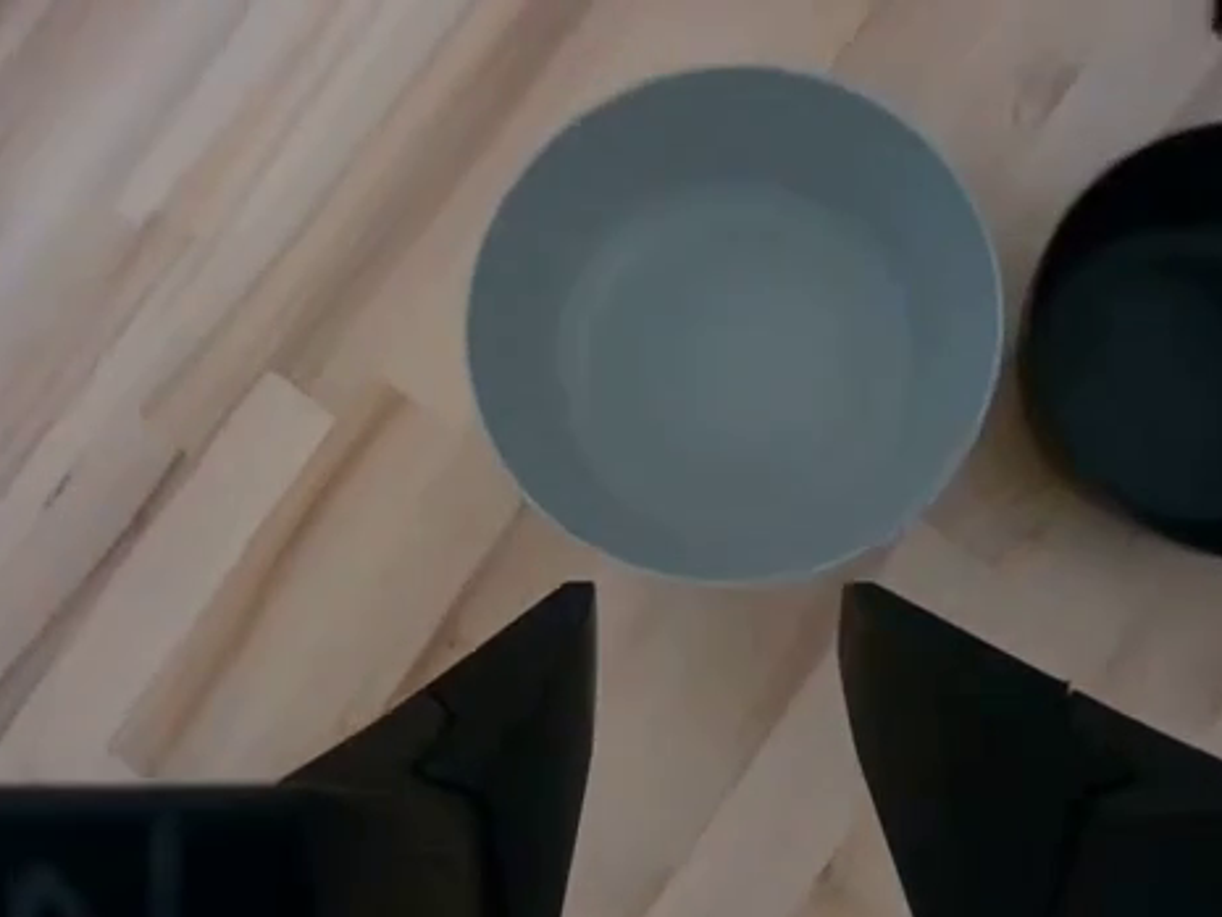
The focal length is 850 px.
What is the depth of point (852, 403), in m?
0.328
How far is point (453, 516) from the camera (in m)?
0.374
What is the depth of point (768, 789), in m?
0.350
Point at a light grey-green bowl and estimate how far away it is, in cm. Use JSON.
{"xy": [726, 311], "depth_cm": 34.5}
